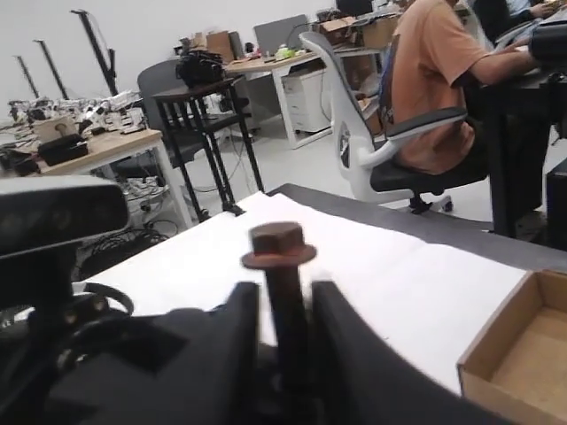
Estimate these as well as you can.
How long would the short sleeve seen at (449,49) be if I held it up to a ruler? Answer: 0.20 m or so.
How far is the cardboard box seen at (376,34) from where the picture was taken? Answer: Depth: 3.06 m.
